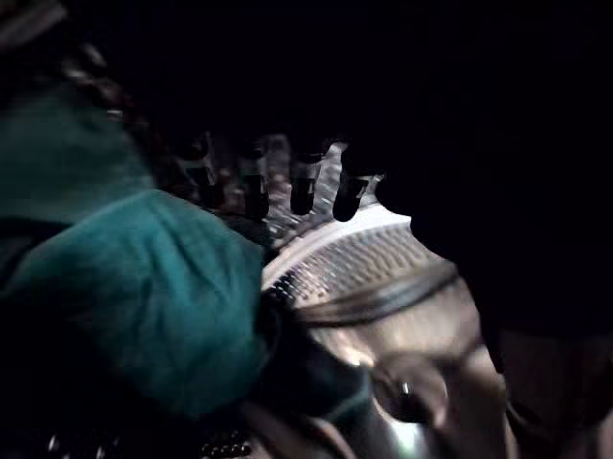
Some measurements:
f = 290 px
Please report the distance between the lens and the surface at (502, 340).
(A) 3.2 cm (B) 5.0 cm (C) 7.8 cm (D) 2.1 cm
C

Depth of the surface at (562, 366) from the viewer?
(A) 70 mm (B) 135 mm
A

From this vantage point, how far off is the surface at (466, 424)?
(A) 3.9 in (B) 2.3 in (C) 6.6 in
C

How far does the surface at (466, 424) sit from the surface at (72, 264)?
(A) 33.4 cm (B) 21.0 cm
B

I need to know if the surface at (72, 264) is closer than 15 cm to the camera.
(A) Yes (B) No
A

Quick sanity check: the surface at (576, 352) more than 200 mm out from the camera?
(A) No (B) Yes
A

